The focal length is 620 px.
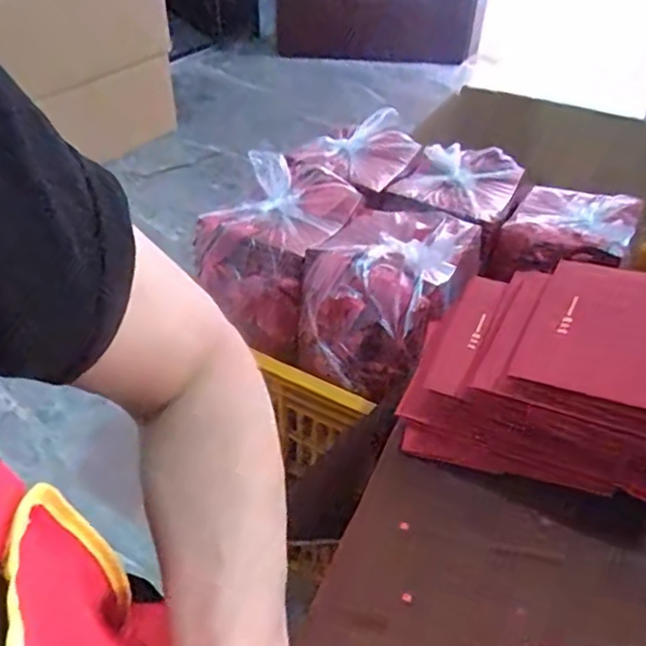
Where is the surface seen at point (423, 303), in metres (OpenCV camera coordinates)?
(0.093, -0.018, 0.569)

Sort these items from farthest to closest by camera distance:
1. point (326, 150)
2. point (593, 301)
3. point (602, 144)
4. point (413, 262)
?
point (602, 144) > point (326, 150) > point (413, 262) > point (593, 301)

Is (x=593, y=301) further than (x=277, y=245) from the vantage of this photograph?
No

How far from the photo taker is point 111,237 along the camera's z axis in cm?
23.6

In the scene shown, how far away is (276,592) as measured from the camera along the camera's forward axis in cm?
26.1

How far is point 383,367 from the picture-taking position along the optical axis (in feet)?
1.931

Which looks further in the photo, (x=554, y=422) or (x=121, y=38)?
(x=121, y=38)

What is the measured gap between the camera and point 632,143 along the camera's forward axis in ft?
3.945

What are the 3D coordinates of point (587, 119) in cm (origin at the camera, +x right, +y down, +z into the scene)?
(51.6, -39.7, 118.8)

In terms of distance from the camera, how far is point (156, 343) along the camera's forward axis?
0.274 m

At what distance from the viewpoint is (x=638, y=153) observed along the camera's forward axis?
123.1 centimetres

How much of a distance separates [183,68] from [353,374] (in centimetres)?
198.1

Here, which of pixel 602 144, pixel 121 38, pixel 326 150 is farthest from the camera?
pixel 121 38

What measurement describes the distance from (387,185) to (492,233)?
185mm

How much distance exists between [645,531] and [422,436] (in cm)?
14.7

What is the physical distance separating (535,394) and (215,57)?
8.673 ft

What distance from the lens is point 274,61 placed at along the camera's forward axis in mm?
2534

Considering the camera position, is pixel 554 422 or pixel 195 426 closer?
pixel 195 426

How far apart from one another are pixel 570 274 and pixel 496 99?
916 mm

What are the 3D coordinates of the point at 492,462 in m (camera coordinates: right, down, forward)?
(0.112, 0.092, 0.402)

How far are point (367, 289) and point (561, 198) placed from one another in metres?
0.357

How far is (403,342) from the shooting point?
575 millimetres

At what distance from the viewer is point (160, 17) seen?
5.836 ft
